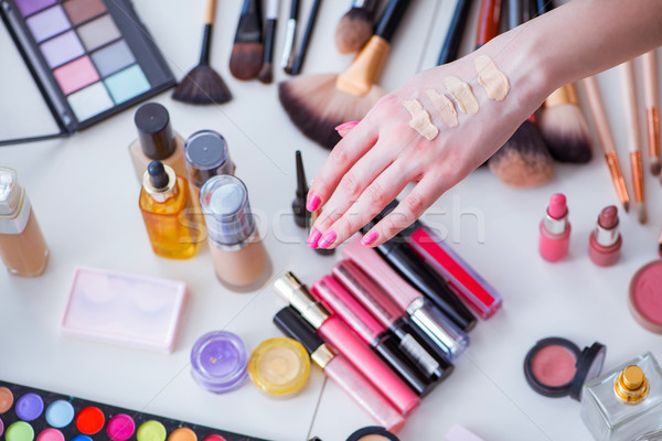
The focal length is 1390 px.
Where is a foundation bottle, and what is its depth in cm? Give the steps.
Location: (233, 235)
Edge pixels: (216, 176), (249, 290)
Apparent span = √((249 − 216)² + (290 − 176)²) = 119 px
Real span ≈ 7.4 cm
Distance = focal length × real span / apparent span = 1390 × 7.4 / 119 = 86.4 cm
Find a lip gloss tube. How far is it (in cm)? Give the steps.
Location: (346, 343)
Edge pixels: (278, 278), (414, 408)
Apparent span = √((414 − 278)² + (408 − 278)²) = 188 px
Real span ≈ 12.0 cm
Distance = focal length × real span / apparent span = 1390 × 12.0 / 188 = 88.7 cm
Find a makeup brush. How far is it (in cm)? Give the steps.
Location: (633, 138)
Edge pixels: (627, 62), (641, 223)
Apparent span = √((641 − 627)² + (223 − 62)²) = 162 px
Real span ≈ 10.9 cm
Distance = focal length × real span / apparent span = 1390 × 10.9 / 162 = 93.5 cm
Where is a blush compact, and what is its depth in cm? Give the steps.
Location: (562, 366)
Edge pixels: (524, 373), (604, 361)
Apparent span = √((604 − 524)² + (373 − 361)²) = 81 px
Real span ≈ 5.1 cm
Distance = focal length × real span / apparent span = 1390 × 5.1 / 81 = 87.5 cm
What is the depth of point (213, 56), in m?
0.984
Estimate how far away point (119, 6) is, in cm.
97.7
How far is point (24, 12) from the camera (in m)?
0.968
